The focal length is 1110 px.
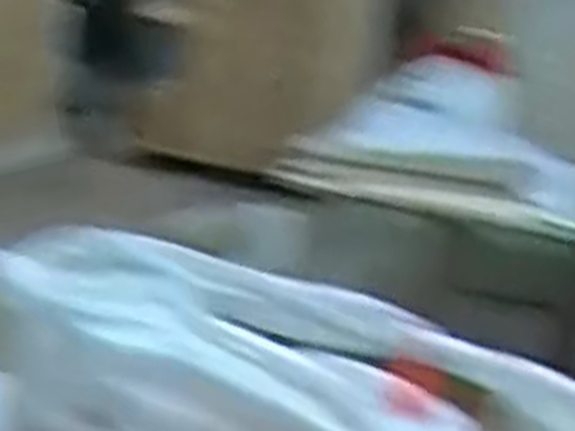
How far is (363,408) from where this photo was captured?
3.143 ft

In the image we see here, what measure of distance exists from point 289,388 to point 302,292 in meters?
0.095

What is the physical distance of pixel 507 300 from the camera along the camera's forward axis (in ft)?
8.028

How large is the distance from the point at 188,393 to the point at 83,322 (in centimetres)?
11.7

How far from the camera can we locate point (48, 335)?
1035 mm

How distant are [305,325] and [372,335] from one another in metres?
0.062

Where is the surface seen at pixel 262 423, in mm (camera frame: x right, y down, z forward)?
(-22, 185, 976)

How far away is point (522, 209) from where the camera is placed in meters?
1.662

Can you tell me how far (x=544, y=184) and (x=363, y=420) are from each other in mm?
991

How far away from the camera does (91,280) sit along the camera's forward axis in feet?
3.438

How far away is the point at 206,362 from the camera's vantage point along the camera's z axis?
993 millimetres

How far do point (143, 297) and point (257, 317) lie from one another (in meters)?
0.109

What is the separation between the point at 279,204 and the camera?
2.504 metres

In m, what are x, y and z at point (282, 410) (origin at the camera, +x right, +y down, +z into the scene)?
(-0.005, 0.172, 0.972)

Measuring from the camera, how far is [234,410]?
988 millimetres

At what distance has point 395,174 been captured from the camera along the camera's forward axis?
1.942m

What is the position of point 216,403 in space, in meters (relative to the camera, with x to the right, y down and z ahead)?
(-0.064, 0.170, 0.990)
